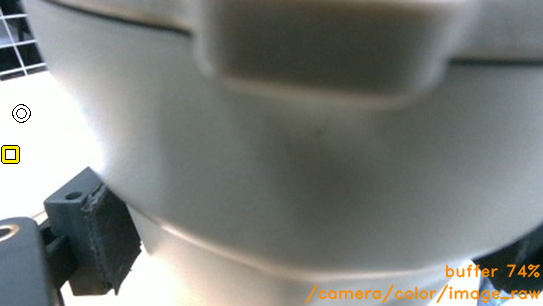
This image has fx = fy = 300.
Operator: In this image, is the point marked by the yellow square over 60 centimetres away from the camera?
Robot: no
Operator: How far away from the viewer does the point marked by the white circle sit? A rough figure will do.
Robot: roughly 35 centimetres
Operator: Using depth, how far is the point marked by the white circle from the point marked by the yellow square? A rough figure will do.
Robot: roughly 8 centimetres
